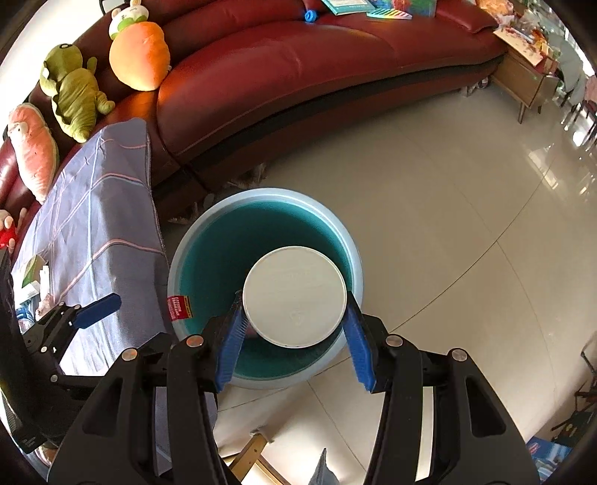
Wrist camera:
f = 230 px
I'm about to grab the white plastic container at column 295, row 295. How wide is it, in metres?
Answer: ~0.049 m.
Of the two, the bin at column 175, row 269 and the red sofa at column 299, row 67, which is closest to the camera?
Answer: The bin.
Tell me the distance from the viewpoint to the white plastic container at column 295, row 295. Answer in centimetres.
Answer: ~10.2 cm.
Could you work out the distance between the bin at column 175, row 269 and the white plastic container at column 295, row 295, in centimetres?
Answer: ~21.8 cm.
